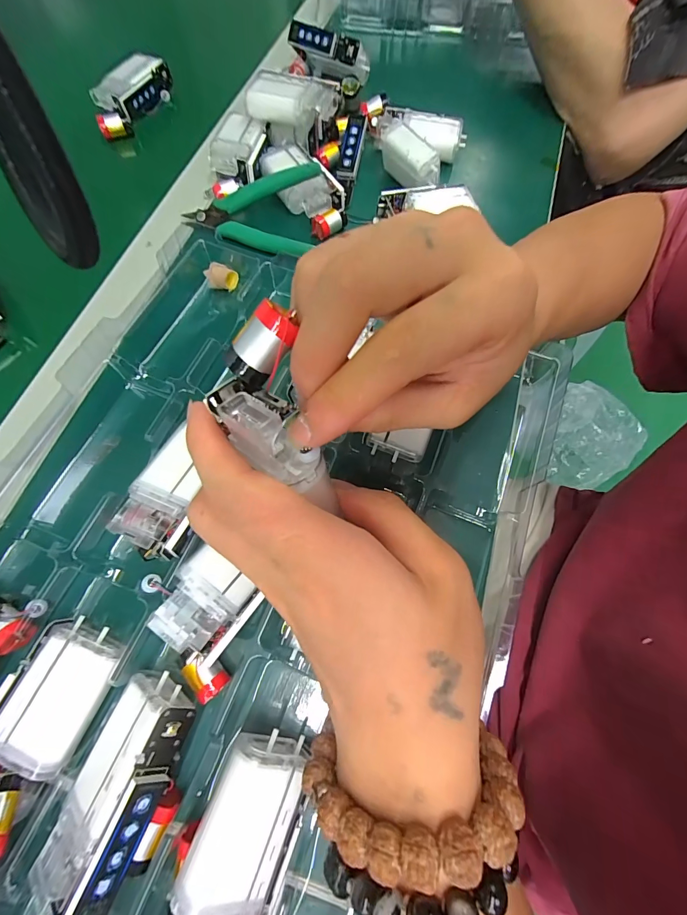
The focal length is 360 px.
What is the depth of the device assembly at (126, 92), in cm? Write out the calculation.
Edges: (97, 125), (166, 62)
True span ≈ 9.7 cm
Span in the image = √((166 - 97)² + (125 - 62)²) = 93 px
Depth = focal length × true span / span in the image = 360 × 9.7 / 93 = 37.5 cm
